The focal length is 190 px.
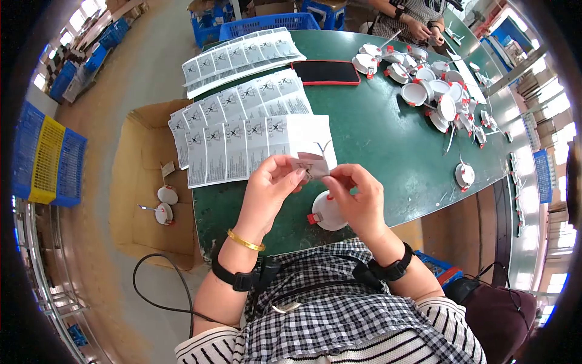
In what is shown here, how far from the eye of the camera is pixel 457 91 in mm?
344

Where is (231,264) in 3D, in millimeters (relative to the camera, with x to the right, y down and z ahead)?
(-97, 120, 241)

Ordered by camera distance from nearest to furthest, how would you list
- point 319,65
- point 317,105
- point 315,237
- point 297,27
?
point 315,237 → point 317,105 → point 319,65 → point 297,27

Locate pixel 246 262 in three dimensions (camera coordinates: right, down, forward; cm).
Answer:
(-7.6, 11.8, 25.0)

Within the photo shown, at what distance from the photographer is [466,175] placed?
1.150 feet

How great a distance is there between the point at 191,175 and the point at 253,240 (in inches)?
7.53

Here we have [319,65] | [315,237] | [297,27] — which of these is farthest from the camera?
[297,27]

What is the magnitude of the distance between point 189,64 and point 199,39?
1508 mm

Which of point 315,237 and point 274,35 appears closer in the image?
point 315,237

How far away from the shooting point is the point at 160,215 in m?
0.458

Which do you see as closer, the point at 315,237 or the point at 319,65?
the point at 315,237

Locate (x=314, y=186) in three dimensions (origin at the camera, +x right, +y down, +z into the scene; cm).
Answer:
(3.2, 0.6, 35.3)

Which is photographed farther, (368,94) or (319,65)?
(319,65)

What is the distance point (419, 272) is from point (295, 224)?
0.246 m

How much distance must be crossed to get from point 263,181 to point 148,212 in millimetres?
520

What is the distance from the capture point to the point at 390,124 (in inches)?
15.46

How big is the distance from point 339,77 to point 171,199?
887 mm

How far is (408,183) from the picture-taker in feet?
1.179

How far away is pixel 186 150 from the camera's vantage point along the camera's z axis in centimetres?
33.6

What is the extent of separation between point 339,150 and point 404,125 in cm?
20.2

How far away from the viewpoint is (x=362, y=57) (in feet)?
1.283

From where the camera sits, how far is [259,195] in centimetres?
25.5

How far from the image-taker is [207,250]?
12.13 inches
